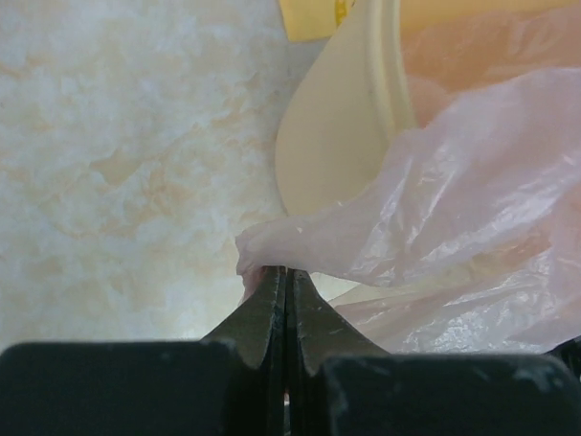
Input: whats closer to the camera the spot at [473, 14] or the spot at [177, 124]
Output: The spot at [473, 14].
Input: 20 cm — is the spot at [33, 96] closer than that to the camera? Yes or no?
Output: no
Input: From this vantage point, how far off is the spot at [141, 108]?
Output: 36.7 cm or so.
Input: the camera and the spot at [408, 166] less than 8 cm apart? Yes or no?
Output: no
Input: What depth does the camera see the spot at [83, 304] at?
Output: Looks like 34.2 cm.
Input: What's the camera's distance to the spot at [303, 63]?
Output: It's 41.6 cm away.
